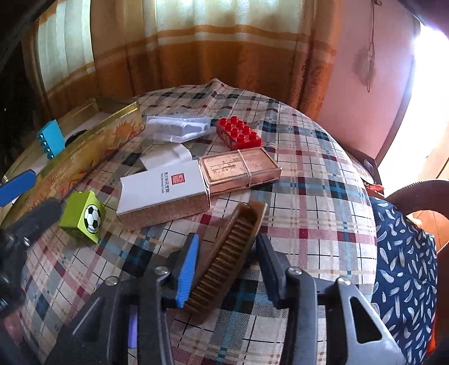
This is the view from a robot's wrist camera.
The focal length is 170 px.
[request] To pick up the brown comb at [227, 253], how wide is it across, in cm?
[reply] 2.4 cm.
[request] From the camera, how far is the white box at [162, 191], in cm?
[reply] 12.9 cm.
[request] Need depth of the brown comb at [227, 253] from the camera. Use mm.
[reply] 112 mm.
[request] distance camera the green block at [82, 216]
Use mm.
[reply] 106 mm.
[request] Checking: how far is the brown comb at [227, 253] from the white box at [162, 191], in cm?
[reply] 6.8 cm.
